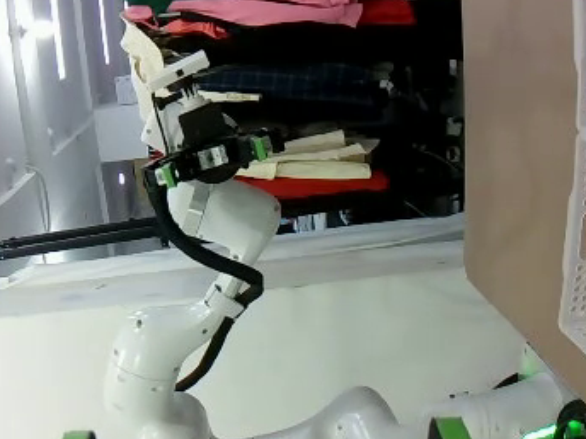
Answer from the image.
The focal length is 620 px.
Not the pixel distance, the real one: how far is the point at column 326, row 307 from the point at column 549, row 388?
1.04 m
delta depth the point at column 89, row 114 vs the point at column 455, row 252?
2.85 m
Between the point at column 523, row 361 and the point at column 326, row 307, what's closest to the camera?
the point at column 523, row 361
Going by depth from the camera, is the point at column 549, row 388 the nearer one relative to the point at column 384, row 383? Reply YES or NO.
YES
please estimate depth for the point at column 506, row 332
2.10 m
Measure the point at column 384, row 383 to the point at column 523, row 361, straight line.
1.03 m
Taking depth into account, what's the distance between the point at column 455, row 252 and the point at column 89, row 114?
3.77 m
